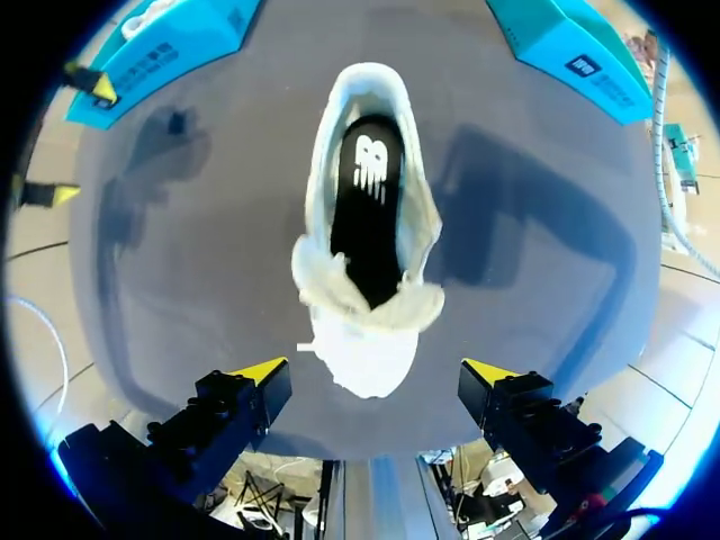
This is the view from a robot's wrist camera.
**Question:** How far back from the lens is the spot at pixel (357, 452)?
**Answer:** approximately 11.9 inches

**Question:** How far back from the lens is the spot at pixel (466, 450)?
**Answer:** approximately 52.8 inches

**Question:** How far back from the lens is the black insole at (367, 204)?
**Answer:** approximately 7.7 inches

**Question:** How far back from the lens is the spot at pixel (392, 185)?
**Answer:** approximately 7.4 inches

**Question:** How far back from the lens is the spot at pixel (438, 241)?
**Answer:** approximately 9.6 inches

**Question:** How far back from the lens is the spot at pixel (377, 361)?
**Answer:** approximately 7.5 inches

